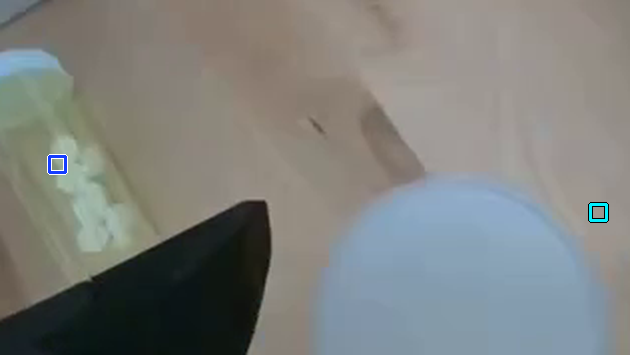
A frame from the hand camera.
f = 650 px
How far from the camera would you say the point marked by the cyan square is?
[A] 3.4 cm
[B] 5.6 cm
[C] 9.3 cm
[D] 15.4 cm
D

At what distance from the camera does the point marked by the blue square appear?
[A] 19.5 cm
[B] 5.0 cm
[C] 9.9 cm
A

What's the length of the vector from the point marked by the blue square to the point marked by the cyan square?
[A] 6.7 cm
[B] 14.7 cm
B

